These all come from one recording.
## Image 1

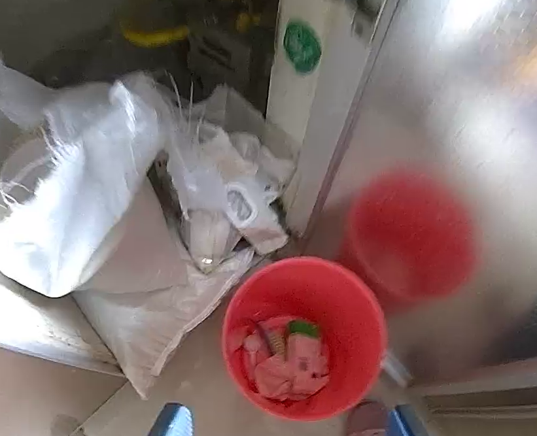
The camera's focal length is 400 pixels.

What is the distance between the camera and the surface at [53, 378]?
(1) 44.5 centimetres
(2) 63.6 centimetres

2

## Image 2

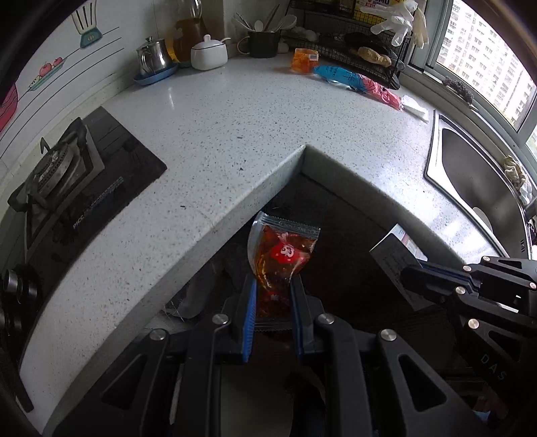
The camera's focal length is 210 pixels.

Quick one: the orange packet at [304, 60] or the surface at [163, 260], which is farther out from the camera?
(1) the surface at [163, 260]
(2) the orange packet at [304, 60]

2

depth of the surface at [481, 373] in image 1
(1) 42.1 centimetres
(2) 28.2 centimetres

1

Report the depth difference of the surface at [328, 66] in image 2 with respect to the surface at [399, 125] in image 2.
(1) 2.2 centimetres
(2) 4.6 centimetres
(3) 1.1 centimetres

2

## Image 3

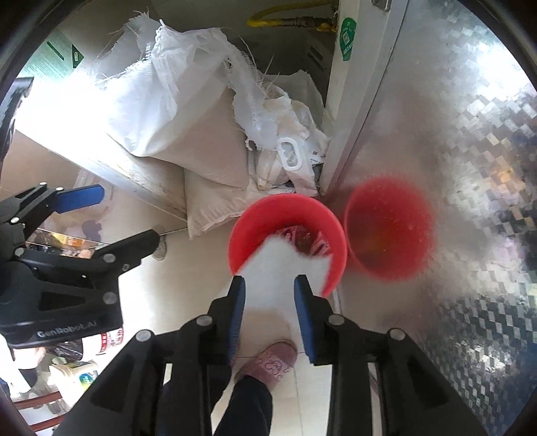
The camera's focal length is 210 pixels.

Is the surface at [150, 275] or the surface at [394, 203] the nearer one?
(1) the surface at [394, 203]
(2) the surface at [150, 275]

1

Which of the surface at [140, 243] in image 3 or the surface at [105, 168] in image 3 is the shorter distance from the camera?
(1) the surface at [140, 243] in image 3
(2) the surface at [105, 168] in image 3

1

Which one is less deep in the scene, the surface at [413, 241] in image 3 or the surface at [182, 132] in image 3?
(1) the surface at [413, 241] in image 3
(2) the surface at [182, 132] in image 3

1

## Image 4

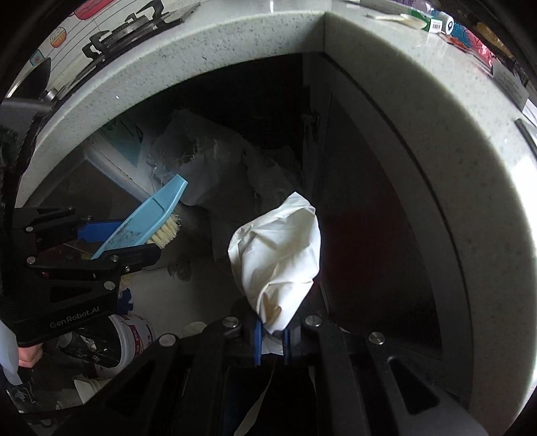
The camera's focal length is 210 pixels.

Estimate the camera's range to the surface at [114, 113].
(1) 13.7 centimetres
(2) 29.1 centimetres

1

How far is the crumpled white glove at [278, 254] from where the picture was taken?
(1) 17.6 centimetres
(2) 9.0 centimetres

2

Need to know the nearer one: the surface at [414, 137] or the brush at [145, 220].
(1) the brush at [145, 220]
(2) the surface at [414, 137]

2

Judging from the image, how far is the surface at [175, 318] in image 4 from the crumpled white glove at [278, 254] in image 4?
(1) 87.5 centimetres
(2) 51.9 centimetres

1

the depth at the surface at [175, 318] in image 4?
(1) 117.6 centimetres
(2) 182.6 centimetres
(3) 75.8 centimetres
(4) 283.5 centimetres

3

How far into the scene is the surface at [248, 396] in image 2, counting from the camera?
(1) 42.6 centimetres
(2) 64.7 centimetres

2

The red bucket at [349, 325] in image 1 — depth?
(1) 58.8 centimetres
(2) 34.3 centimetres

1

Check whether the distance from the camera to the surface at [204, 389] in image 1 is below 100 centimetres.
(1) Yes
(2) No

1

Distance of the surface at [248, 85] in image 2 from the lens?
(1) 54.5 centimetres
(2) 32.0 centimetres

2

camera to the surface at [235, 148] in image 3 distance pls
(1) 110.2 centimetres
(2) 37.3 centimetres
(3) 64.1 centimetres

2

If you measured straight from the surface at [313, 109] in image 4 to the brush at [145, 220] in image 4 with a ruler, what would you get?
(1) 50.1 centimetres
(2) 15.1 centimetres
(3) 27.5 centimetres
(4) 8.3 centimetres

3

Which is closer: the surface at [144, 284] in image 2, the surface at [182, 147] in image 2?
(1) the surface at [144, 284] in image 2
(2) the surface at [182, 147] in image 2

1

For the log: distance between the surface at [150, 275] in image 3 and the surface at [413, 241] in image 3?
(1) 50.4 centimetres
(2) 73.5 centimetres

2

